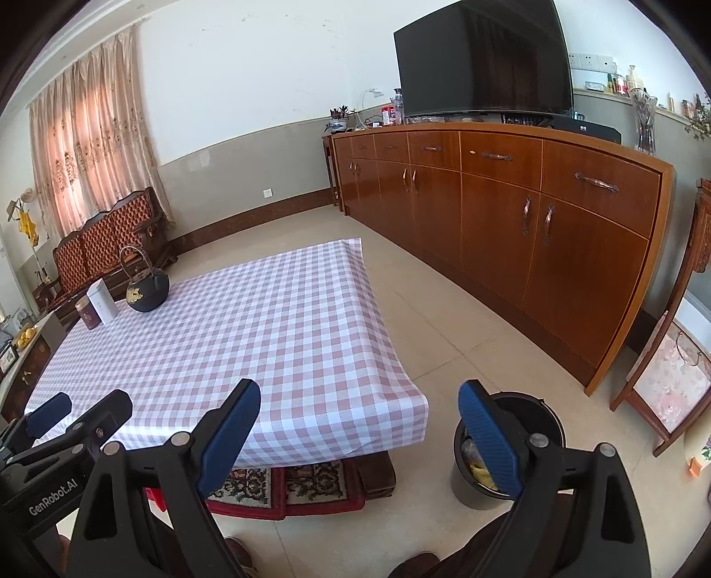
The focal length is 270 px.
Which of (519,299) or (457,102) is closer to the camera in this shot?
(519,299)

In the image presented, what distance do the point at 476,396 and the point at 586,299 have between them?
82.3 centimetres

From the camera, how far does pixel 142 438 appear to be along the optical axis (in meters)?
0.297

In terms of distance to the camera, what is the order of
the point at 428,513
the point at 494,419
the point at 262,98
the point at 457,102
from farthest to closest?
the point at 262,98, the point at 457,102, the point at 428,513, the point at 494,419

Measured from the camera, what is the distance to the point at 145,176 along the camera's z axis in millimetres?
1859

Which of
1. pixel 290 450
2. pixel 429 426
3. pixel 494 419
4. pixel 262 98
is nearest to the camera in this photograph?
pixel 494 419

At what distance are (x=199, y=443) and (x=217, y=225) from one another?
2953mm

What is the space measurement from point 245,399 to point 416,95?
1837mm

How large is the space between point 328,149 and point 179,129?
1563mm

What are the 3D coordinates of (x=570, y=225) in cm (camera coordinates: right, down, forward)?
(61.5, -23.3, 58.7)

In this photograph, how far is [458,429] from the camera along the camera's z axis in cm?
47.0

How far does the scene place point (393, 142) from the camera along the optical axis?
1277 mm

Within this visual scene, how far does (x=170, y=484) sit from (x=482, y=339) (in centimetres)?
106.7

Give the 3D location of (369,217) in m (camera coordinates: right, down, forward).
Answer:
(0.081, -0.670, 1.985)

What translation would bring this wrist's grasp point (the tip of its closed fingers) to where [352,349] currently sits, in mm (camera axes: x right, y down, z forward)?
(-10, 25, 259)

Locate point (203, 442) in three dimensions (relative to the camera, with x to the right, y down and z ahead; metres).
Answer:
(-0.049, 0.044, 0.069)

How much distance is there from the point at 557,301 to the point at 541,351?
0.759ft

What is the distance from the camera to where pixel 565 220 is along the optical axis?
1.961ft

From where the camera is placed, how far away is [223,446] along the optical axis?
76mm

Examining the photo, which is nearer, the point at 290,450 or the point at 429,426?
the point at 290,450

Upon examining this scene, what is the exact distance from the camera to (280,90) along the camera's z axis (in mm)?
2004

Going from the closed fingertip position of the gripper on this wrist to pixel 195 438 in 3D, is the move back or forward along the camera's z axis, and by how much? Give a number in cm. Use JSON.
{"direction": "back", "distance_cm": 5.9}

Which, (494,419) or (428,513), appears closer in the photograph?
(494,419)

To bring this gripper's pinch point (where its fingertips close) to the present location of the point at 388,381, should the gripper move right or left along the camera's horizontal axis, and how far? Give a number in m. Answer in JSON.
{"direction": "right", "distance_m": 0.038}

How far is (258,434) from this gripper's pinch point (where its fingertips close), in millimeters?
250

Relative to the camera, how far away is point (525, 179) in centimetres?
67.8

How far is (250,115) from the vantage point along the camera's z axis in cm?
204.6
